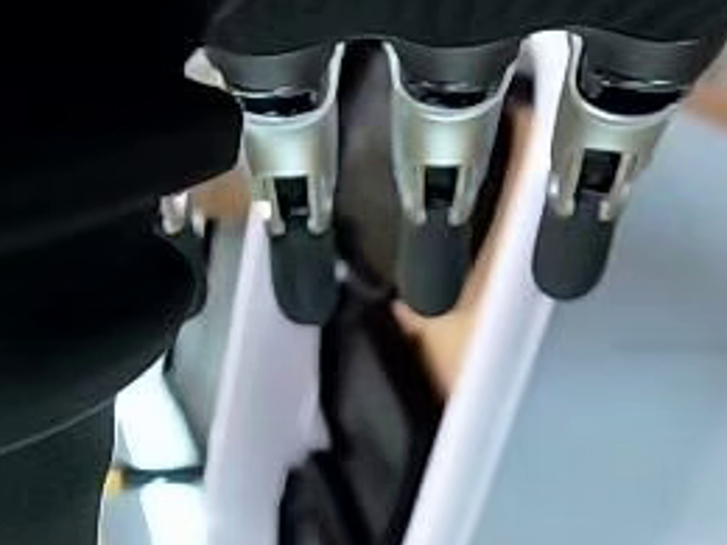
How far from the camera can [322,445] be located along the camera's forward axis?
0.666m

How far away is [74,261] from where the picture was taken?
0.063 m

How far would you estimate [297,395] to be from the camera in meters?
0.745

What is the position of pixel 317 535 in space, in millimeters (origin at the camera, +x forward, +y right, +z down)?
(633, -35, 193)

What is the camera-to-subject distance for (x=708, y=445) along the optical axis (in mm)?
494

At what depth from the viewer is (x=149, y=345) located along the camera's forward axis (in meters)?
0.067

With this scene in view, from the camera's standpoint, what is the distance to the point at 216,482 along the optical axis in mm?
807

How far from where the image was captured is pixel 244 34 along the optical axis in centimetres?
10.6

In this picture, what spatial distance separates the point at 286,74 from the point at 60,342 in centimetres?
8.5

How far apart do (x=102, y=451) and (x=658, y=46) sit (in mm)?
79

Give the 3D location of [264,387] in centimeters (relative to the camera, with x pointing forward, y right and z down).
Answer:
(80.4, -9.1, 10.4)

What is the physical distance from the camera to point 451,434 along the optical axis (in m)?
0.413

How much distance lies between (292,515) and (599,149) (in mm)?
602

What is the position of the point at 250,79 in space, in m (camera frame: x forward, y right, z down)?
(0.141, -0.017, -0.027)

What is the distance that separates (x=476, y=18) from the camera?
3.89 inches
